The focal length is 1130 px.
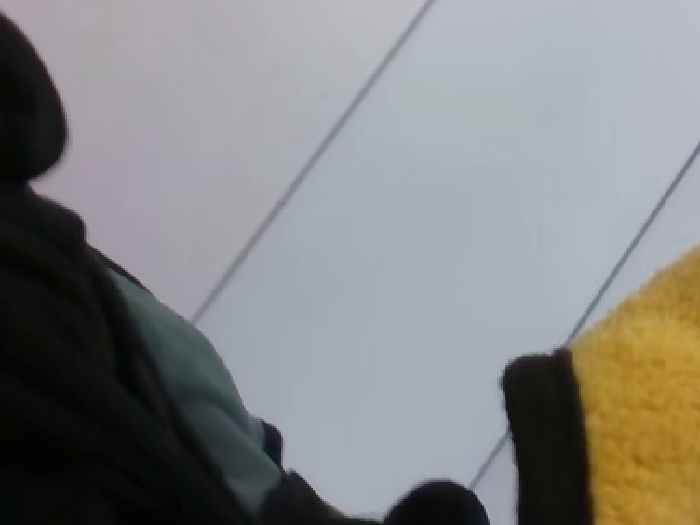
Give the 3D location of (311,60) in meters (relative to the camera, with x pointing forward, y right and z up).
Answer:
(0.559, -0.019, 0.099)

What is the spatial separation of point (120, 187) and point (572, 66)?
344 mm

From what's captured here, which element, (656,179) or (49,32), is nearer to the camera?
(49,32)

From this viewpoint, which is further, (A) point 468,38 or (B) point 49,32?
(A) point 468,38

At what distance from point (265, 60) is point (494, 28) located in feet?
0.575

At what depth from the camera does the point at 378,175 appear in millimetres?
632

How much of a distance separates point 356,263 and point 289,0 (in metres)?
0.170

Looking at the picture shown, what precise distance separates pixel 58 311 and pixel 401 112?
1.583ft

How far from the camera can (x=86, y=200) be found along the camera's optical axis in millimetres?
494

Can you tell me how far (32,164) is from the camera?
0.538 ft

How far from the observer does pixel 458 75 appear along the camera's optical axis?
0.649m

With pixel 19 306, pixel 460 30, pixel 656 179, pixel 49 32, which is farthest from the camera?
pixel 656 179

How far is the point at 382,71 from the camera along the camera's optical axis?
60.1 centimetres

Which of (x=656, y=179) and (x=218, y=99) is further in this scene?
(x=656, y=179)

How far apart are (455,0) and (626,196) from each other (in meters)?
0.295

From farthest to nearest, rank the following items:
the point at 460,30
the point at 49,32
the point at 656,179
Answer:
the point at 656,179 > the point at 460,30 > the point at 49,32

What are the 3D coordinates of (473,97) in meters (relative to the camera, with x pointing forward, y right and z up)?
(0.669, 0.073, 0.097)

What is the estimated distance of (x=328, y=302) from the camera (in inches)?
25.35

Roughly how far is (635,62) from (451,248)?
0.200 metres

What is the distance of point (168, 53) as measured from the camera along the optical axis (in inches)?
19.53

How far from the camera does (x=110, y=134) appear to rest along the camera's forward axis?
0.491 meters

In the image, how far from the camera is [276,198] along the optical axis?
22.85 inches

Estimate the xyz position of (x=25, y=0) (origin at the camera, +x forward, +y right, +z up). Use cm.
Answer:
(43.8, -12.2, 9.8)
